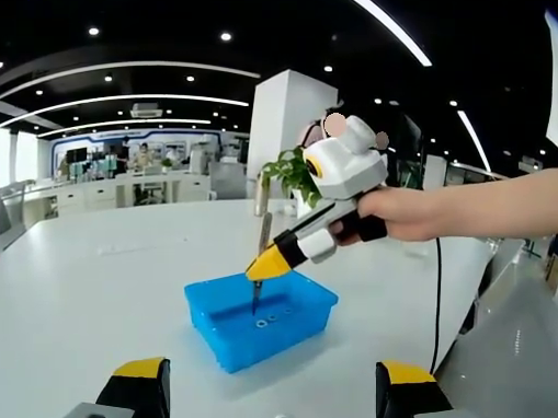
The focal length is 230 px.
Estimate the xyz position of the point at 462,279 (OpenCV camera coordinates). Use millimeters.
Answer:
(532, 174, 492)

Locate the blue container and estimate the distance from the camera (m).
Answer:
(241, 347), 0.194 m

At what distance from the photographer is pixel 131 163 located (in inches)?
157.38

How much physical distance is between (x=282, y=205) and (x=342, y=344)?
95.7cm

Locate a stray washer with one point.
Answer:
(284,417)

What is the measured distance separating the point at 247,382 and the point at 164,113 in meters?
5.466

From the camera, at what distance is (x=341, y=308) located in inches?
13.65

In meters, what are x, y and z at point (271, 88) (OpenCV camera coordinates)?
(-0.104, -1.816, 3.109)

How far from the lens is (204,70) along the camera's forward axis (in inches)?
124.52

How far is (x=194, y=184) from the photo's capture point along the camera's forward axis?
8.490 feet

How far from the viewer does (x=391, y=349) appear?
0.246m

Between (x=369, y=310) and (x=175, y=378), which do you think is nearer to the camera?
(x=175, y=378)

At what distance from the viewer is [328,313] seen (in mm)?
282

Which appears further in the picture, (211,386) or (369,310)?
(369,310)

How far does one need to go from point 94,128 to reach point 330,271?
19.431 ft

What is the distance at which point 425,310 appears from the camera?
0.345 meters

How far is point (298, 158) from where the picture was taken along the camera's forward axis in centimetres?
77.6

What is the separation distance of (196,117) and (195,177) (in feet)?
9.275

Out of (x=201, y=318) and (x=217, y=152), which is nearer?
(x=201, y=318)
